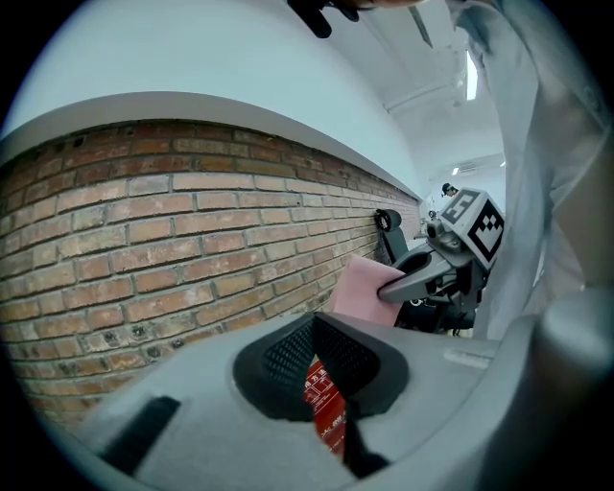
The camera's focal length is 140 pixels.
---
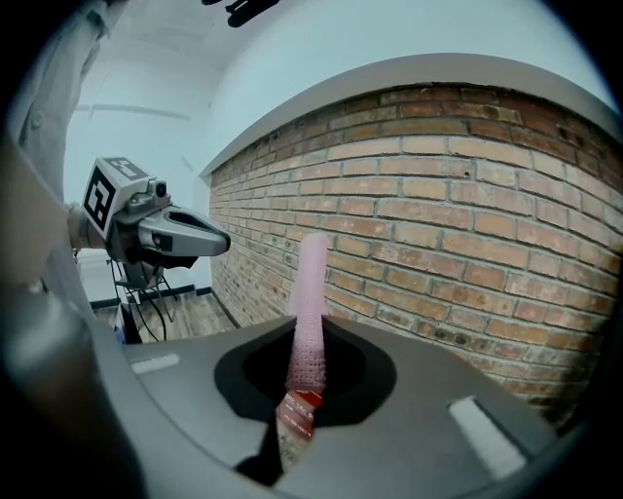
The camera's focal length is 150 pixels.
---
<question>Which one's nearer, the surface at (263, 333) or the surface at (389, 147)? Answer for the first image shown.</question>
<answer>Pretty sure it's the surface at (263, 333).</answer>
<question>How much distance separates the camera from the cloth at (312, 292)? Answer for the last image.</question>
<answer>I'd estimate 3.9 in.</answer>
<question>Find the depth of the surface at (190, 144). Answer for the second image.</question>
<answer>I'd estimate 47.2 in.</answer>
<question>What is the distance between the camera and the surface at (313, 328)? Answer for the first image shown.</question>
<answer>Roughly 3.9 in.</answer>
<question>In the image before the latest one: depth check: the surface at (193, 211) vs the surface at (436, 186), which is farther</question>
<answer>The surface at (436, 186) sits farther back.</answer>
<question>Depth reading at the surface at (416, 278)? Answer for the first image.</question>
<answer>I'd estimate 6.2 in.</answer>
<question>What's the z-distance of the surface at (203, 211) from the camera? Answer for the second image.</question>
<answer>I'd say 57.8 in.</answer>
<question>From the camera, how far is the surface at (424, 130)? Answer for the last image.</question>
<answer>10.5 in from the camera.</answer>
